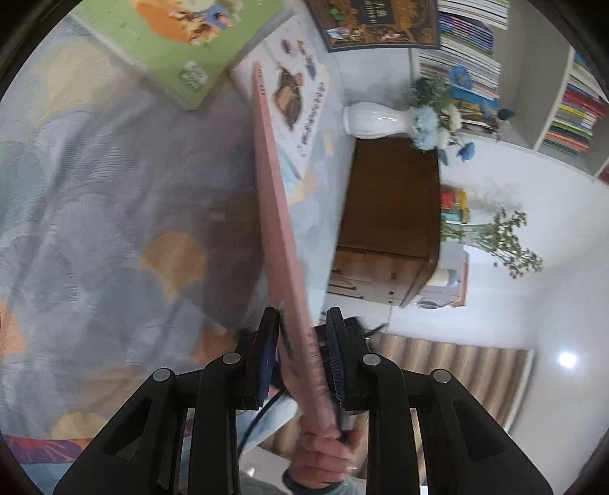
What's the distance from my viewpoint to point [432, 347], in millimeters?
1408 millimeters, roughly.
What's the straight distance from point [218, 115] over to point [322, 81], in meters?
Approximately 0.279 meters.
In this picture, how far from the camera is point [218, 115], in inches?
5.9 inches from the camera.
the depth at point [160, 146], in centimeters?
Depth: 11.3 centimeters.
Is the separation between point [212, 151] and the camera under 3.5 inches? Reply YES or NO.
NO
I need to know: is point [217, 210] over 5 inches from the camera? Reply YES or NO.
YES
